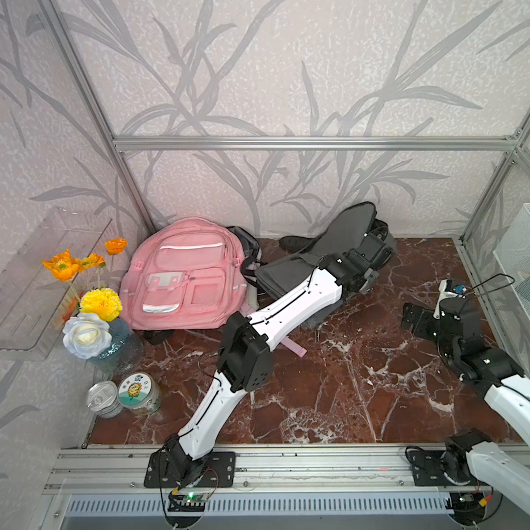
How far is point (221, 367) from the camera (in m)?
0.59
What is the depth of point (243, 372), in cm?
55.5
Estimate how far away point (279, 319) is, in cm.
56.0
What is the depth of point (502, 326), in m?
1.05
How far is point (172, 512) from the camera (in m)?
0.72
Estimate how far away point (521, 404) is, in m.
0.49
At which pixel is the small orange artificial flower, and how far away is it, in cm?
(116, 245), 75.1 cm
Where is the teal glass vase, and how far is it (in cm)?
(123, 351), 84.6 cm
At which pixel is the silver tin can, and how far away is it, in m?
(102, 396), 0.809 m
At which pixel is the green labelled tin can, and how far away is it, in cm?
(139, 391), 78.6 cm
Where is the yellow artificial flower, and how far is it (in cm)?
(105, 302), 68.3 cm
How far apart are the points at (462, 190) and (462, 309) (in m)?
0.71
